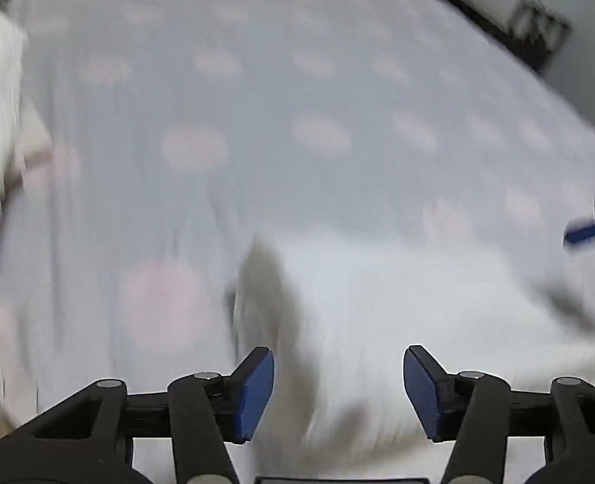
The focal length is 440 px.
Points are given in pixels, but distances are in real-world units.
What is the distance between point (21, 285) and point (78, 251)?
0.057m

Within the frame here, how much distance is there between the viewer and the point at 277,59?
0.619m

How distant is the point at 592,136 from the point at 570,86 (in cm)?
94.1

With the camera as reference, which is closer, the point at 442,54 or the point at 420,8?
the point at 442,54

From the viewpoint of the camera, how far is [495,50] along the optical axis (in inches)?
40.89

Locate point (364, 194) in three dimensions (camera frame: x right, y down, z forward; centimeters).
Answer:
(7.1, -5.1, 47.3)

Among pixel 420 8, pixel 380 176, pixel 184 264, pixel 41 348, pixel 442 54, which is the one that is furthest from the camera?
pixel 420 8

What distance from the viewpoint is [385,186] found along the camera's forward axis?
492 mm

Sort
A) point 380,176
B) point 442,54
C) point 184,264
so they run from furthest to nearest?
point 442,54 → point 380,176 → point 184,264

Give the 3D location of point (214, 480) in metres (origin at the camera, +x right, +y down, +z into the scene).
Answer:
(-0.014, 0.038, 0.063)

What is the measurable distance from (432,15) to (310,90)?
2.361 ft

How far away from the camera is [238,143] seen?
0.470 m

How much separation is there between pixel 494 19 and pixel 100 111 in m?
1.573

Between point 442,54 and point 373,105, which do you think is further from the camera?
point 442,54

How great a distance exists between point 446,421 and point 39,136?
443mm

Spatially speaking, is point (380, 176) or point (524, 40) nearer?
point (380, 176)

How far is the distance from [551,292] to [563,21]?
5.313ft

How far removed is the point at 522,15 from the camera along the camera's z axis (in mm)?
1374

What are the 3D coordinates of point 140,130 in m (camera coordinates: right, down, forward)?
(-0.169, -0.119, 0.445)

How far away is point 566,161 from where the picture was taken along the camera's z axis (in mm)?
709

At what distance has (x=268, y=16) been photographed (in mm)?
727

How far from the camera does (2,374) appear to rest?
238 mm

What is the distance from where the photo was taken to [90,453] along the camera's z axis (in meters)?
0.067
